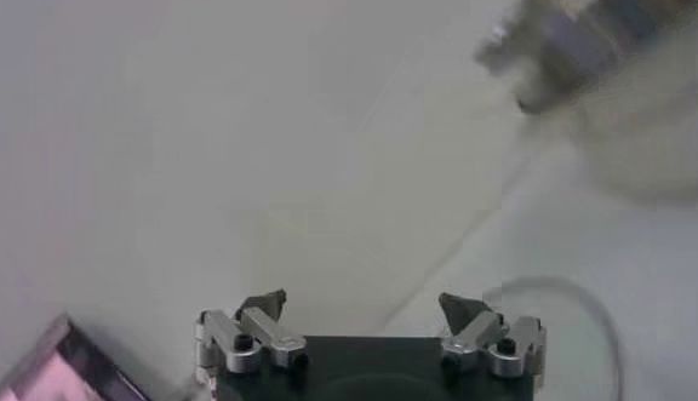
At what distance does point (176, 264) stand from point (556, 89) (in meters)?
0.655

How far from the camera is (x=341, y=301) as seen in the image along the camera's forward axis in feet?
2.366

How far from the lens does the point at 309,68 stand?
26.54 inches

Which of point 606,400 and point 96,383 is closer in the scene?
point 606,400

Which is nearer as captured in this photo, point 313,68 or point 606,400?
point 606,400

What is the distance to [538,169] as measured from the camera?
63.9cm

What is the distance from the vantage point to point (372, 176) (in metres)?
0.693

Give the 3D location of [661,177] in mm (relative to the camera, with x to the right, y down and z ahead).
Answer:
(284, -21, 359)

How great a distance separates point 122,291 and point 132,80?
37.9cm

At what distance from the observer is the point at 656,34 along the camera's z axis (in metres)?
0.283

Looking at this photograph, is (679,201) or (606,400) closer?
(606,400)

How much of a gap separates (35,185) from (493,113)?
81.8 cm

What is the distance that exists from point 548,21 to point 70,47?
0.742 meters

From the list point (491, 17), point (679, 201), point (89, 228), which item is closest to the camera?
point (679, 201)

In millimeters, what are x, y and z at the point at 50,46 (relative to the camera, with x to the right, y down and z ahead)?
(-512, -264, 677)

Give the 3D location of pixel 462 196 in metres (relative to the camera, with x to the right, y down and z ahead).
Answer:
(0.197, -0.006, 0.692)

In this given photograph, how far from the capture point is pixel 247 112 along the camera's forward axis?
2.247ft

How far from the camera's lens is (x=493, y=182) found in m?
0.688

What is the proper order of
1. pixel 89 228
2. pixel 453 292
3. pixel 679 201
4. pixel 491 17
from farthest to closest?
1. pixel 89 228
2. pixel 491 17
3. pixel 453 292
4. pixel 679 201

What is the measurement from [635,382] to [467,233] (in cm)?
41.3

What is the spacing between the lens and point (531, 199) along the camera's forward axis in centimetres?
59.4

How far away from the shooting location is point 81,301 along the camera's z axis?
73.3 centimetres

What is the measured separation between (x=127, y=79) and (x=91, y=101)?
75 millimetres
